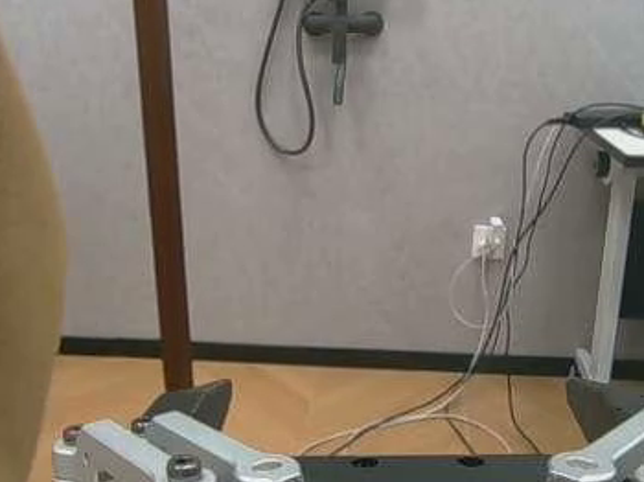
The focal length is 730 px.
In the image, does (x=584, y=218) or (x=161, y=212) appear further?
(x=584, y=218)

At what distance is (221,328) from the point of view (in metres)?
2.055

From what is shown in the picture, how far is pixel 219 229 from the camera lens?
6.431 ft

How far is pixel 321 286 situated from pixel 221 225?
0.312 metres

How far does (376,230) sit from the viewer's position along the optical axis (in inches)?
75.23

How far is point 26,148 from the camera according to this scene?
1.606ft

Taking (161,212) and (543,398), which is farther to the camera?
(543,398)

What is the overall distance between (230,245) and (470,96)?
74.1 cm

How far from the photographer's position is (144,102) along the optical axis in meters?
1.071

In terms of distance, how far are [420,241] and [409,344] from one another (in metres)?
0.303

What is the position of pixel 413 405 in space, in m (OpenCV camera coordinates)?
(0.236, 0.421, 1.856)

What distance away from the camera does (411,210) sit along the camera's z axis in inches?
74.14

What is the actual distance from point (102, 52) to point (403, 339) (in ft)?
3.582

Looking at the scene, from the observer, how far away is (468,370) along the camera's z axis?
6.456ft

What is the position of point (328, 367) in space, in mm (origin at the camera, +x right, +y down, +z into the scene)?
(21, 353, 2044)

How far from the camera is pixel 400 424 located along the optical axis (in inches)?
69.82

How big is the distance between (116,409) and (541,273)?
1146 millimetres

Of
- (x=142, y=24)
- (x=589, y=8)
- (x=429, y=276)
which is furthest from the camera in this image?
(x=429, y=276)

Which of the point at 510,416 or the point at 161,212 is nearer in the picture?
the point at 161,212

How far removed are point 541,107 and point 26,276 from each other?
150.7 cm

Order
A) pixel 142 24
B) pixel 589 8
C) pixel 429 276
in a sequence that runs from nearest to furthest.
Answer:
pixel 142 24 < pixel 589 8 < pixel 429 276

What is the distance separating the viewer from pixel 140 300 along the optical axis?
205.7cm

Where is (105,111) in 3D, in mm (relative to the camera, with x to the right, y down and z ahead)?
(-555, -336, 1897)
